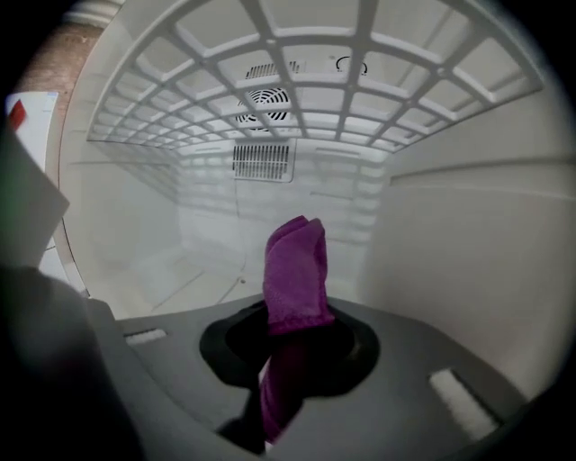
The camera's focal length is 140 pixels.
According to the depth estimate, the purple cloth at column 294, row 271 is 9.1cm from the camera.
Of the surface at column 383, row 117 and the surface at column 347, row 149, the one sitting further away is the surface at column 347, row 149.
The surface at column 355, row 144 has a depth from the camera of 13.0cm.
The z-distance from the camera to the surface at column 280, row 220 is 18.9cm.
